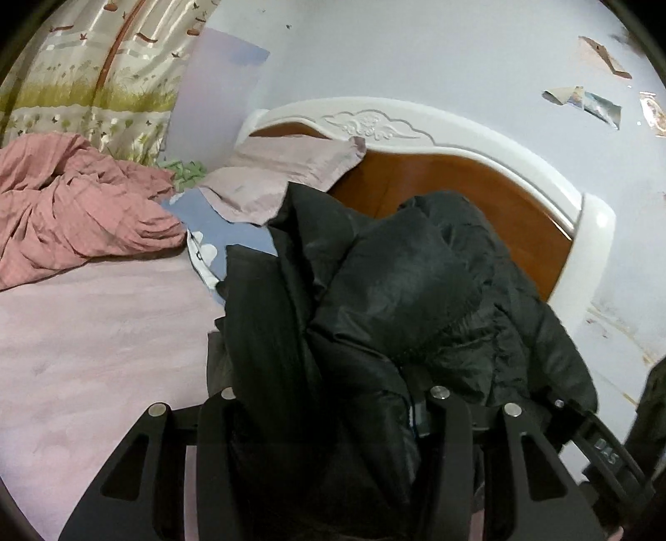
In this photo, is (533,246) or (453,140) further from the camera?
(453,140)

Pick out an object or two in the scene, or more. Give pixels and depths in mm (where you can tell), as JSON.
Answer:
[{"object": "orange-brown wooden panel", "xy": [457, 182], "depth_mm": 542}, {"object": "pale lilac wall", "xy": [416, 54]}, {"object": "bundled black puffer jacket", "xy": [396, 299]}, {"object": "pink bed", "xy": [83, 334]}]

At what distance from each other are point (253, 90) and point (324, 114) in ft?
1.81

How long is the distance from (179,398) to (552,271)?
2.250 ft

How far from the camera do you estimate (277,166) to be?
2.230 ft

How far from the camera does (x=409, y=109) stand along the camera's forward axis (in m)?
0.61

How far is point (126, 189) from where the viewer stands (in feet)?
1.18

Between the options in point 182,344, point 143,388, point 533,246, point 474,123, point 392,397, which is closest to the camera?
point 392,397

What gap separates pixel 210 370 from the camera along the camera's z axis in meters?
0.24

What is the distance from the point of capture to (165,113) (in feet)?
2.47

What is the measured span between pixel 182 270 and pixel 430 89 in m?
0.82

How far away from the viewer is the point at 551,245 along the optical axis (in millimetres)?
412

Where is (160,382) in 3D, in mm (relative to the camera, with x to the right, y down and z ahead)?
(-180, 116, 205)

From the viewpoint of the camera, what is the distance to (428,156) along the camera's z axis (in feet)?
1.91

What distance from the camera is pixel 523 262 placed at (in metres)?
0.46

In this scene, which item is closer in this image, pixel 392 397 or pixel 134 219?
pixel 392 397

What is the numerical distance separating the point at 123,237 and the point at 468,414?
0.47 metres

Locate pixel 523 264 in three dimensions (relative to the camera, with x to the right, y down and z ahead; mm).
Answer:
(425, -17, 457)
